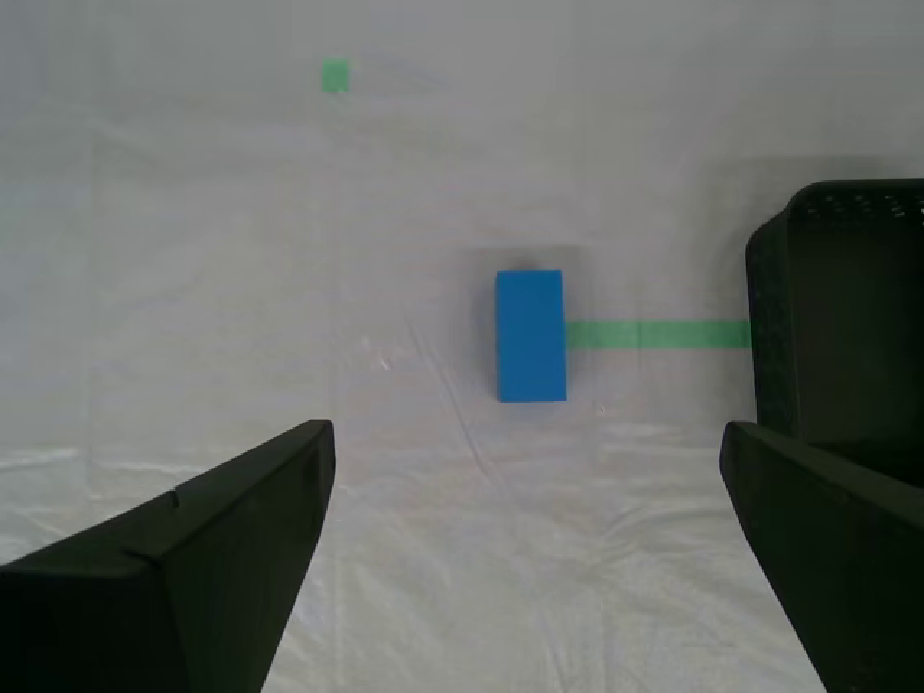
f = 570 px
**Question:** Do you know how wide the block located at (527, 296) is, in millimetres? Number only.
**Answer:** 40

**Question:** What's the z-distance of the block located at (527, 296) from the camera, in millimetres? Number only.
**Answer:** 341

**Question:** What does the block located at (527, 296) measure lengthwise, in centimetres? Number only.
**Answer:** 7.8

